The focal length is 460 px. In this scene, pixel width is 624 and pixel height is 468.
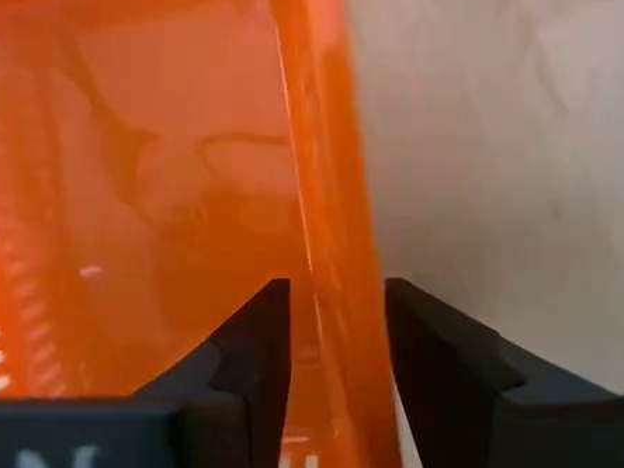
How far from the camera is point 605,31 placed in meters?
0.105

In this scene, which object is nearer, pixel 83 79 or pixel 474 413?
pixel 474 413

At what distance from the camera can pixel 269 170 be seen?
0.383ft

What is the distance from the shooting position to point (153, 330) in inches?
5.00

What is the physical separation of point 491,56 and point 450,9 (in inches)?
0.58

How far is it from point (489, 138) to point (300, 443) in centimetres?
9.6

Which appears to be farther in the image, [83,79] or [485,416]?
[83,79]

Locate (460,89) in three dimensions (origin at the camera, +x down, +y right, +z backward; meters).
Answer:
(-0.035, 0.036, -0.110)

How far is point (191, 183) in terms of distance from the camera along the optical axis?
11.9cm

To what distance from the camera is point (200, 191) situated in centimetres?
11.9

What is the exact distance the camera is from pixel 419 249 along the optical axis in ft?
0.384

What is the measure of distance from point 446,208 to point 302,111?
43 millimetres

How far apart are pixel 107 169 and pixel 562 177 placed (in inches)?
4.60

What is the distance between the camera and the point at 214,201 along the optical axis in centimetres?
11.9

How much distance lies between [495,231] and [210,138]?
76mm

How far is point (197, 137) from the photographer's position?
0.117m

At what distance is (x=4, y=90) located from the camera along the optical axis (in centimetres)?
12.0

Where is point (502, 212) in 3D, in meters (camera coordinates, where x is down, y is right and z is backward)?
(-0.005, 0.048, -0.114)

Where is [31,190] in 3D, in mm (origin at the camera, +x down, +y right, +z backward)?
(-12, -78, -124)

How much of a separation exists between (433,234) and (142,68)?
0.086m
